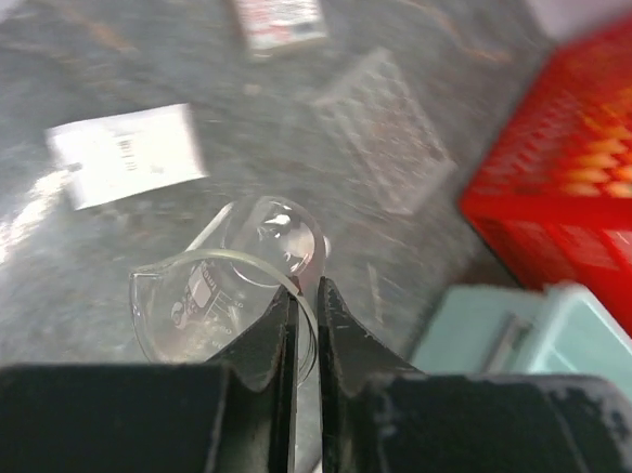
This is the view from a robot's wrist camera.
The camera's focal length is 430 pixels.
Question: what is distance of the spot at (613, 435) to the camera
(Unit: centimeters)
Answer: 3.1

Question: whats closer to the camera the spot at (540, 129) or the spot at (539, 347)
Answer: spot at (539, 347)

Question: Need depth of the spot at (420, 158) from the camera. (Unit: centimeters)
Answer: 44.4

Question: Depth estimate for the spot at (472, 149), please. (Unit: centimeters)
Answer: 48.1

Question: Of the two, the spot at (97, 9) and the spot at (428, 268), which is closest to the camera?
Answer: spot at (97, 9)

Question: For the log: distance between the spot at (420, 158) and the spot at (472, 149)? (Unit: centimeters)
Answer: 8.0

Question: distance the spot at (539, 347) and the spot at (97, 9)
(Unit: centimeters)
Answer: 42.0

